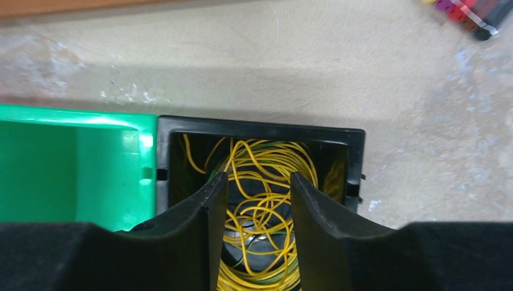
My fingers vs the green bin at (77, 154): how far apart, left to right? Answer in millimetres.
Left by 165mm
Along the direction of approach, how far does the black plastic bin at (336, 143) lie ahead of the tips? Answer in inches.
Around 0.5in
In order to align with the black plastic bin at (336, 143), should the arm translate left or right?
Right
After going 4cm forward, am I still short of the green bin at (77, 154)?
Yes
